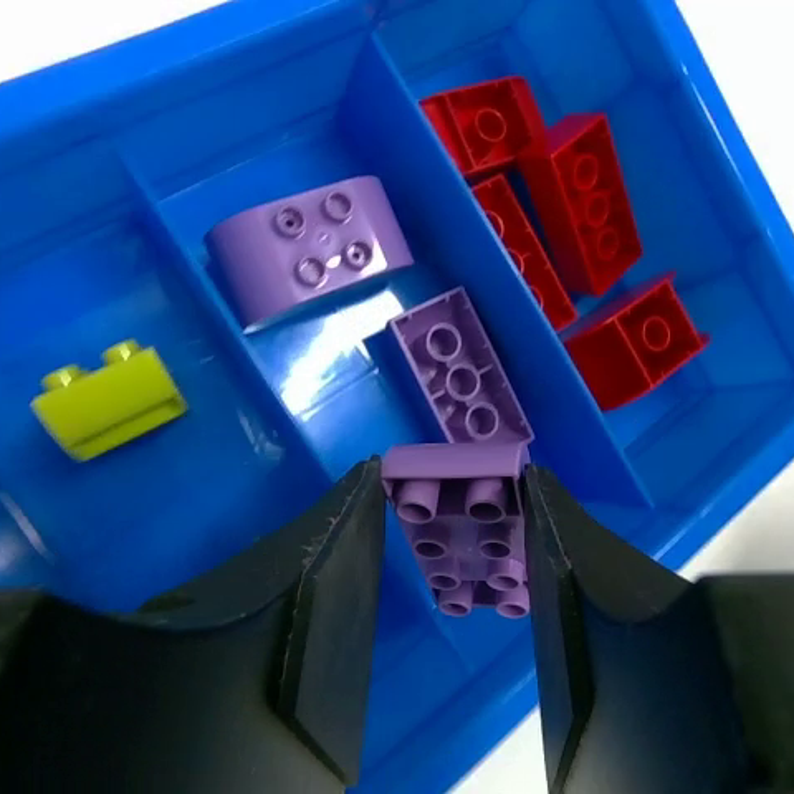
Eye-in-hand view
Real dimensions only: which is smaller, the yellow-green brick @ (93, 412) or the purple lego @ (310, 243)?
The yellow-green brick.
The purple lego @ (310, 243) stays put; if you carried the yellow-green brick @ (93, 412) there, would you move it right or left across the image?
Right.
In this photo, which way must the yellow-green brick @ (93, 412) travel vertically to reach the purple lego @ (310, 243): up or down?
Up.
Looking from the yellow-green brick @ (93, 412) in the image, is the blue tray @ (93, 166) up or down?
Up.
